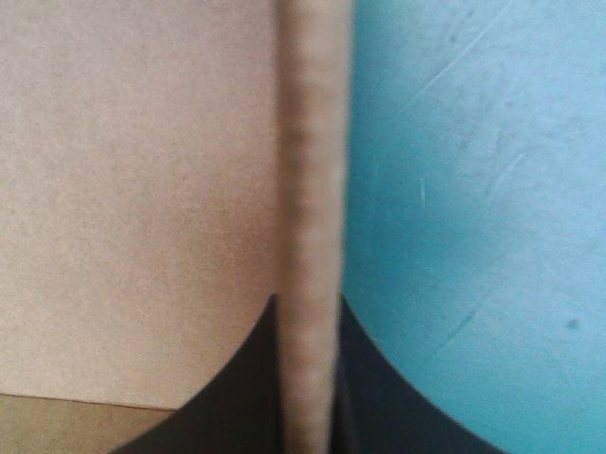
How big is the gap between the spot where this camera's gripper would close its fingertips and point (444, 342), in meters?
0.096

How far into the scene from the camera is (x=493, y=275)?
186 millimetres

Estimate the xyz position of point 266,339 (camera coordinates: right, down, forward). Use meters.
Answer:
(-0.007, 0.027, 0.094)

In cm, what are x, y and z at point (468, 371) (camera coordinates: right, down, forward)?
(6.9, 6.9, 19.5)

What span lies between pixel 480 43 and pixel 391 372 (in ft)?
0.437

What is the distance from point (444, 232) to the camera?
0.187 metres

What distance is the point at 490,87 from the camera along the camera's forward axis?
17.3cm

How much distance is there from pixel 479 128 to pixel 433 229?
0.140ft

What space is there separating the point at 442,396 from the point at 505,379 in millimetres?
26

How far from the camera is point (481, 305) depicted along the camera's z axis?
18.9cm

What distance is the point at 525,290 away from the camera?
18.4 centimetres

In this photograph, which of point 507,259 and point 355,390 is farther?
point 507,259

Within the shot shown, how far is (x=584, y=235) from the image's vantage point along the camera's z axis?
0.176 meters

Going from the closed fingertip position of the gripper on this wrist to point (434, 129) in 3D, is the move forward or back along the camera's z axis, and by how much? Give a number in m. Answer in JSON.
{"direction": "forward", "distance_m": 0.058}

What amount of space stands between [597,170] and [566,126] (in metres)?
0.020

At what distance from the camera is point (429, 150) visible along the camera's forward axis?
0.597ft

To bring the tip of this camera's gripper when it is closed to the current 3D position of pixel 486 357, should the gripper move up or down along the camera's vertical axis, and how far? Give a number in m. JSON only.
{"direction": "down", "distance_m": 0.030}

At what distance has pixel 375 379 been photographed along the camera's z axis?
3.16 inches

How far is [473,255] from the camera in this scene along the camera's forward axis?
0.186 metres

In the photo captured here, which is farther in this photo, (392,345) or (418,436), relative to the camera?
(392,345)

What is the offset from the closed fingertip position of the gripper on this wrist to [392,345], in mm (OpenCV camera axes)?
(37, 28, 78)

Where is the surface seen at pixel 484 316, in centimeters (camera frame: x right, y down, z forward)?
(7.4, 4.5, 19.0)

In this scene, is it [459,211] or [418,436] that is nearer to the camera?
[418,436]

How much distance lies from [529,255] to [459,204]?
0.107 feet
